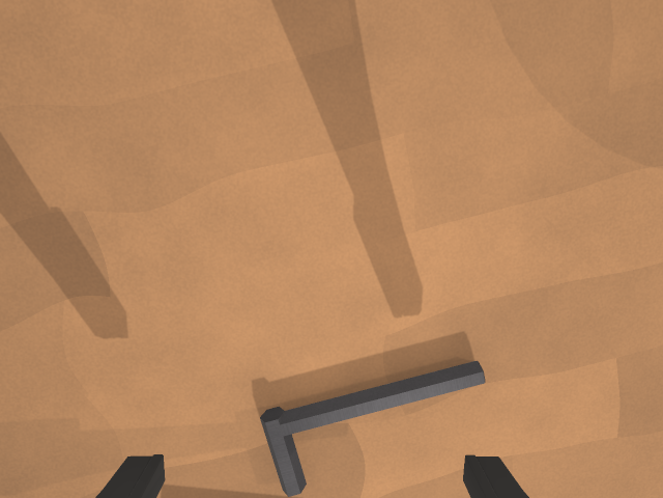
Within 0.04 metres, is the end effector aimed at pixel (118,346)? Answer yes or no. no
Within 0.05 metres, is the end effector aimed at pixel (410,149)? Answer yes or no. no
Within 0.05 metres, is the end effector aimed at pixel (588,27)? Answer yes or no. no
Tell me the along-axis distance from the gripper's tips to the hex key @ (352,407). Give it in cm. Ignoring sideways offset, the hex key @ (352,407) is ahead of the fingertips along the gripper's pointing direction by 1.4 centimetres.
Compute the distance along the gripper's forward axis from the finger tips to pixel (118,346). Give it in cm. In the pointing direction, the distance still to close between the jaws and pixel (118,346) is 1.7 centimetres.
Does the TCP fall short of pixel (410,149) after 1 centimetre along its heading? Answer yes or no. yes
